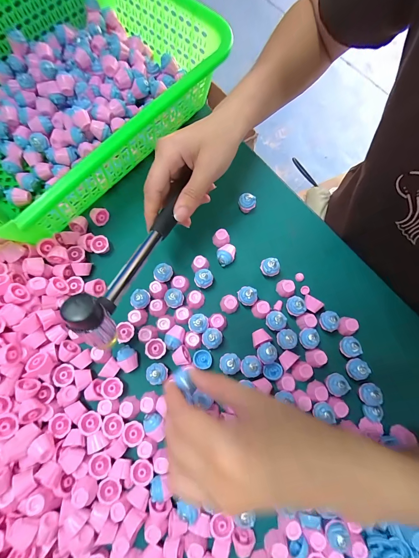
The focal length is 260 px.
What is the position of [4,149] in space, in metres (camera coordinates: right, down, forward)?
(-0.252, -0.158, 0.314)

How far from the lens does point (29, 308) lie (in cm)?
25.8

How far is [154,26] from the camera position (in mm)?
343

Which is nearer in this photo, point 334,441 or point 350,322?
point 334,441

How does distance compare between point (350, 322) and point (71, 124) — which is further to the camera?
point (71, 124)

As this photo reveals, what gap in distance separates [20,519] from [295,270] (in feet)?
1.141

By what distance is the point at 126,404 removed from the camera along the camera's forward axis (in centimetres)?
24.7

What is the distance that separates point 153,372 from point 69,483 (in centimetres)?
12.0

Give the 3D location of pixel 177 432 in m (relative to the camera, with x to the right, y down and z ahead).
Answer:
(-0.020, 0.099, 0.165)

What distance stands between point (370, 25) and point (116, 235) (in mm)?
337

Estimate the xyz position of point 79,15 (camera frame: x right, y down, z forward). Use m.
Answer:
(-0.179, -0.362, 0.352)

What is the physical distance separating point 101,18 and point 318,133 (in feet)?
3.846

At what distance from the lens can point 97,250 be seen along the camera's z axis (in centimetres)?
28.8

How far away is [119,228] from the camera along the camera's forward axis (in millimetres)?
317

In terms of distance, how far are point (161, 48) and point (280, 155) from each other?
102.5 centimetres

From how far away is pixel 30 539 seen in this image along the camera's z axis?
0.203 m

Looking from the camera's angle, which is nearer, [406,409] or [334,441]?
[334,441]

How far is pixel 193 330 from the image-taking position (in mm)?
266

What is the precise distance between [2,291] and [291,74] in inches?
15.48

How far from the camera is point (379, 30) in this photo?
0.249m

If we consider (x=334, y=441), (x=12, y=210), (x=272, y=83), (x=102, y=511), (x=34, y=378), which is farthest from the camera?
(x=12, y=210)

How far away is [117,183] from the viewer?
1.043 feet

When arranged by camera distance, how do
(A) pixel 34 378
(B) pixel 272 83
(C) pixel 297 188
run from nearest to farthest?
(A) pixel 34 378, (B) pixel 272 83, (C) pixel 297 188
